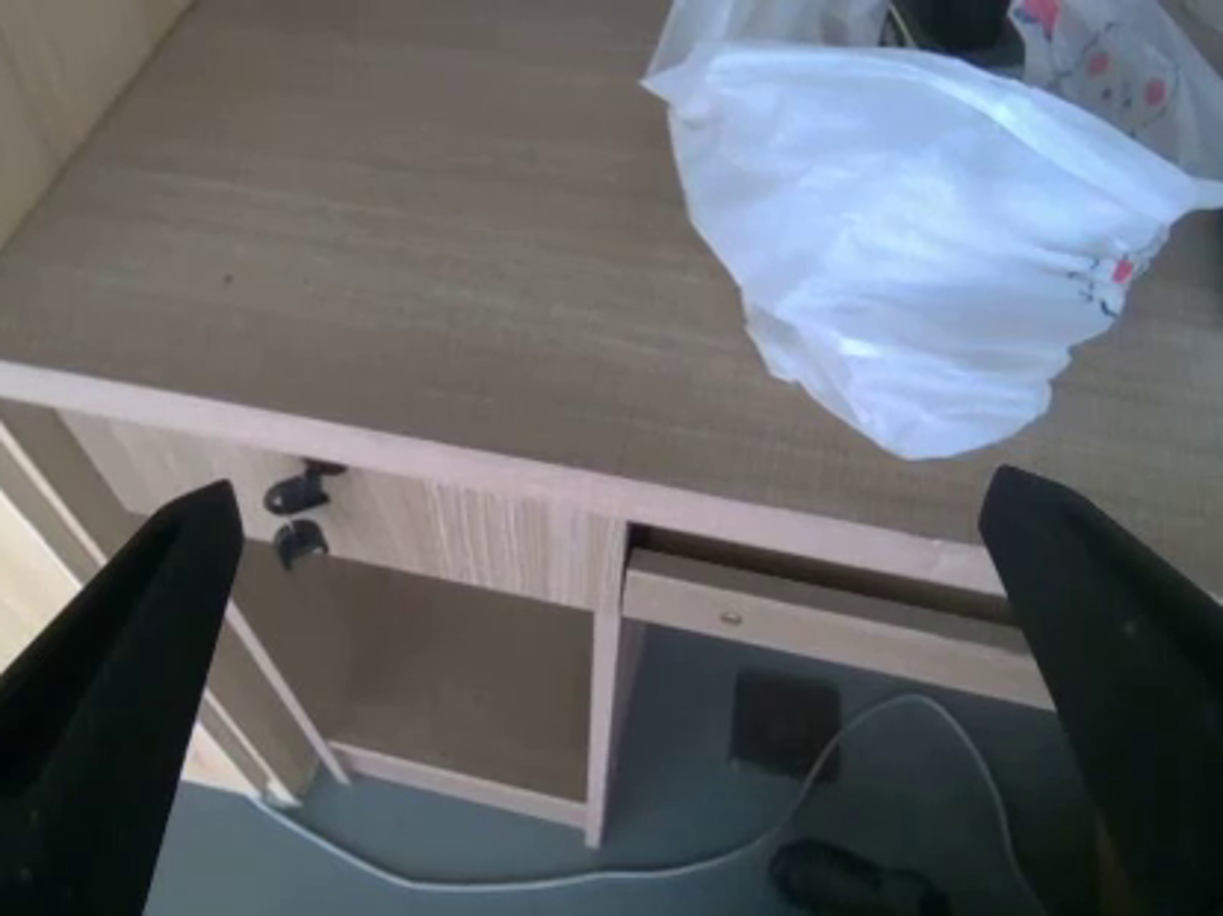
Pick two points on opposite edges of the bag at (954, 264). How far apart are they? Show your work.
Real size ~ 13.1 cm
Endpoints: (954, 60), (954, 453)
Size in the image = 453 - 60 = 393 px
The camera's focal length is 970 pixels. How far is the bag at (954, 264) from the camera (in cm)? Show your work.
Depth = focal length * real size / size in the image = 970 * 13.1 / 393 = 32.3 cm
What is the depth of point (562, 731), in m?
0.963
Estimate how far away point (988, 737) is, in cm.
105.4
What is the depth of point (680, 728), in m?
1.073
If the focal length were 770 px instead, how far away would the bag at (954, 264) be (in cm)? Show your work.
Depth = focal length * real size / size in the image = 770 * 13.1 / 393 = 25.7 cm
